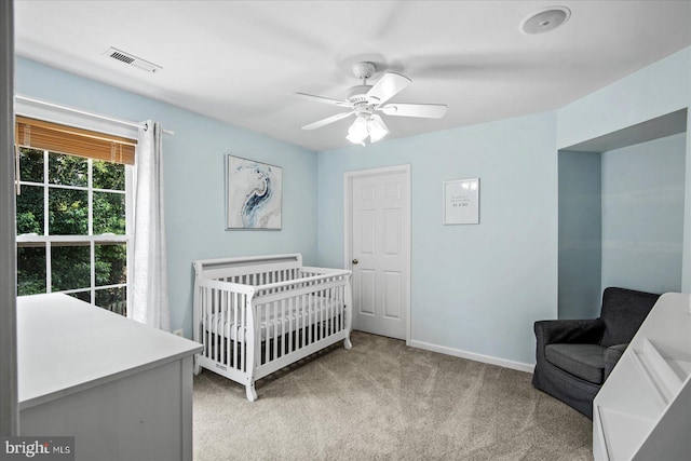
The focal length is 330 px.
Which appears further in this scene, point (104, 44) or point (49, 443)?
point (104, 44)

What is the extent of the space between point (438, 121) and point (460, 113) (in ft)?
0.80

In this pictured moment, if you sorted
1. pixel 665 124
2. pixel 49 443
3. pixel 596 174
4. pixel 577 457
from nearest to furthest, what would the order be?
pixel 49 443, pixel 577 457, pixel 665 124, pixel 596 174

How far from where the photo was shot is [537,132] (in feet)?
9.37

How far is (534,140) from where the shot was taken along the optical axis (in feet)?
9.42

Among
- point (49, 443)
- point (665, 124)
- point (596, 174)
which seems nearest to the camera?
point (49, 443)

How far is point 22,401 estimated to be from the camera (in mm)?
671

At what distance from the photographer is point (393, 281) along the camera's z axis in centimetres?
382

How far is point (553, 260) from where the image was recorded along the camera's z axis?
279 centimetres

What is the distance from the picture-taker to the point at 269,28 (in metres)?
1.69

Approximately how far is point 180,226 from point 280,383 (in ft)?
5.12

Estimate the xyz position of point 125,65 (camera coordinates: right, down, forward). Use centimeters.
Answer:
(-139, -105, 206)

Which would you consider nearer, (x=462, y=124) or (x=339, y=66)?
(x=339, y=66)

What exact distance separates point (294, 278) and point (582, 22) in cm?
323

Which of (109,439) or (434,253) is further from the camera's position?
(434,253)

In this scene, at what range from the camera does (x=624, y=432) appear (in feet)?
4.75

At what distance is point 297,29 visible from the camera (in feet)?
5.55

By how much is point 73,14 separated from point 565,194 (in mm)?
3524

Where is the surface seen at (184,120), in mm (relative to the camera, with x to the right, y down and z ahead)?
(-1399, -954, 2818)

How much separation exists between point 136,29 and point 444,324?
3.35 meters

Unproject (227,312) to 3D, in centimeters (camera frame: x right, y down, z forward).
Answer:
(-97, 68, 268)

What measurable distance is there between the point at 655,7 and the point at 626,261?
2.04 meters

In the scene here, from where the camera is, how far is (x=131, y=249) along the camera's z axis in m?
2.51
